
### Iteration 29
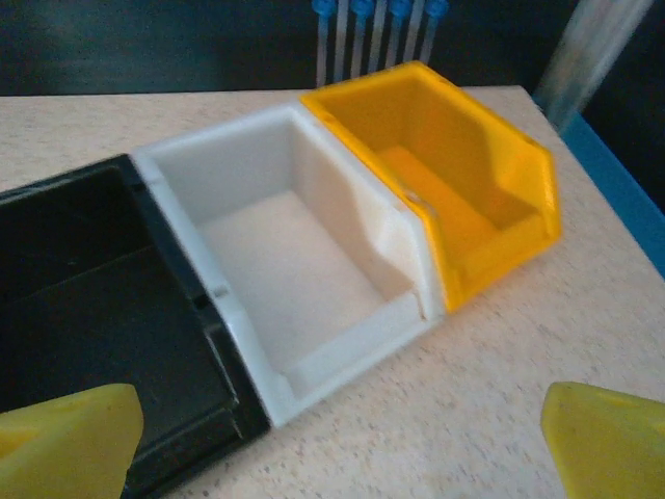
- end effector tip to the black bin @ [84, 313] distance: 24.0 centimeters

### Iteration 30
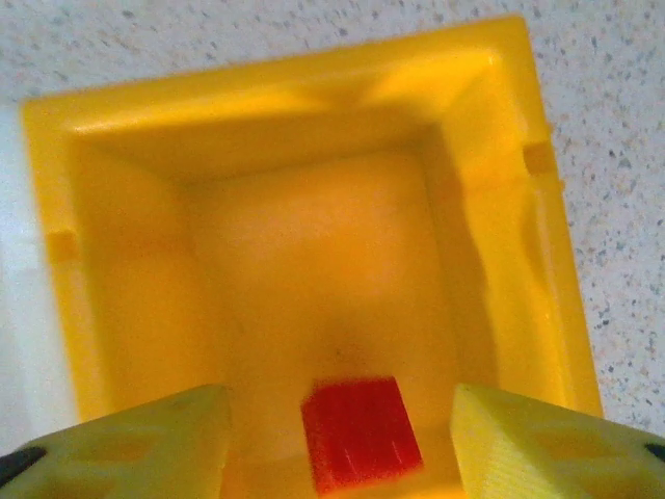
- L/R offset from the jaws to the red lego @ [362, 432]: right by 0.7 centimeters
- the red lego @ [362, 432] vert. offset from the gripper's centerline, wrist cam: down by 3.2 centimeters

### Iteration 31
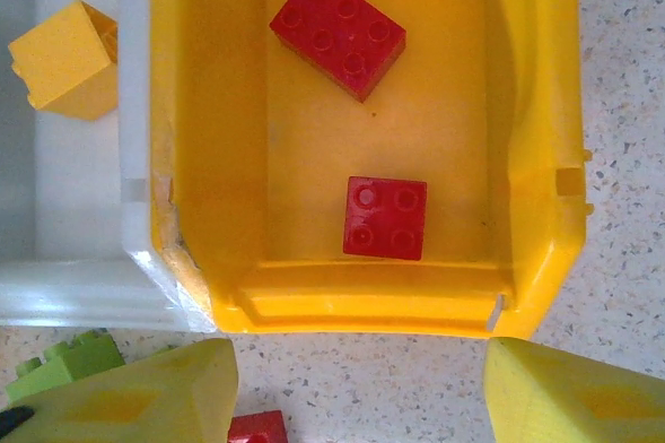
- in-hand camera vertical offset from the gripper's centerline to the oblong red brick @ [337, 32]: up by 5.3 centimeters
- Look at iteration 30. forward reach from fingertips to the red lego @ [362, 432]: 1.9 centimeters
